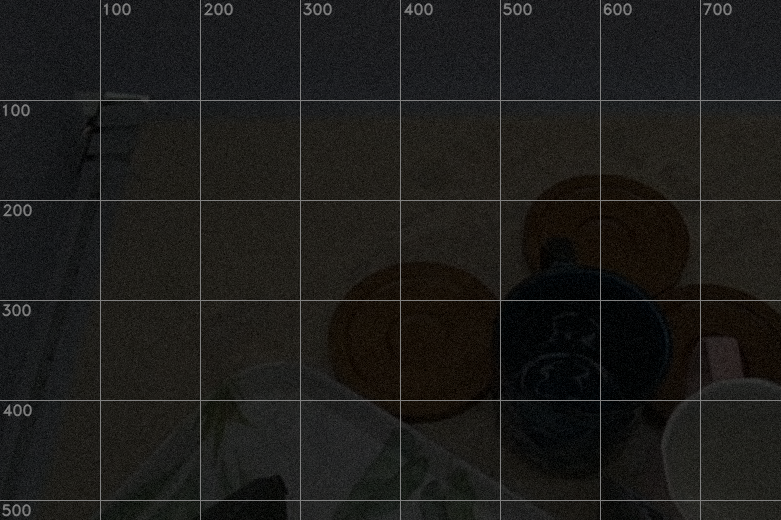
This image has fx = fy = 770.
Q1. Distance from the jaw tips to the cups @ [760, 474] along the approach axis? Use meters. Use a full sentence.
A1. The approach depth from the fingertips to the cups @ [760, 474] is about 0.118 meters.

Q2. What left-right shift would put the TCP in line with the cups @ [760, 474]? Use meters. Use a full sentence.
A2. The side offset from the fingertips to the cups @ [760, 474] works out to 0.138 meters to the right.

